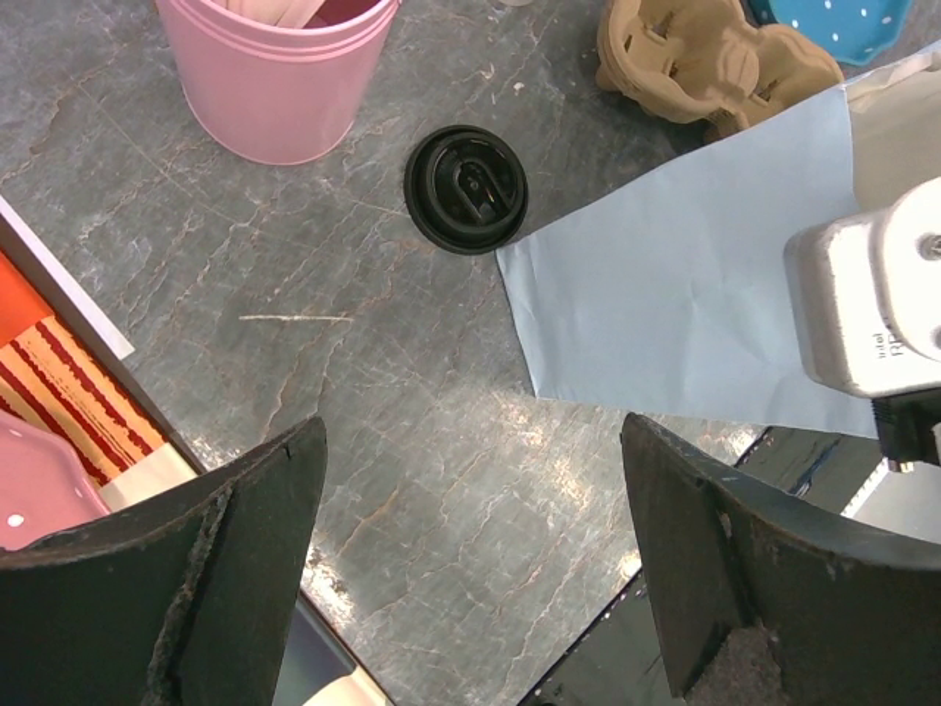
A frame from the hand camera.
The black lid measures three inches across.
